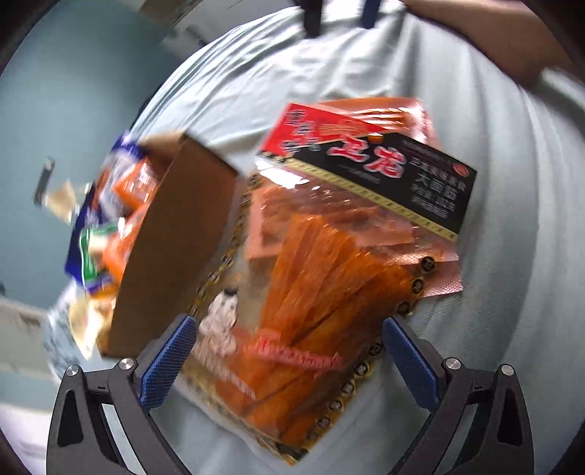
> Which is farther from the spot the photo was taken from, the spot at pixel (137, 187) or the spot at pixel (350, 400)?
The spot at pixel (137, 187) is the more distant one.
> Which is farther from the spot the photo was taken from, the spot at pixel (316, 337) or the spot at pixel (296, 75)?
The spot at pixel (296, 75) is the more distant one.
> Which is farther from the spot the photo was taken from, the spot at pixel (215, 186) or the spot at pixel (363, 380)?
The spot at pixel (215, 186) is the more distant one.
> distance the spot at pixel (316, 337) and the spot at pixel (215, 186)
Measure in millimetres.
I get 143 millimetres.
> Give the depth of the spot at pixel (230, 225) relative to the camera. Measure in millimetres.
About 193 millimetres.
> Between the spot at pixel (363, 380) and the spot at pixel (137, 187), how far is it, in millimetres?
Approximately 270 millimetres.
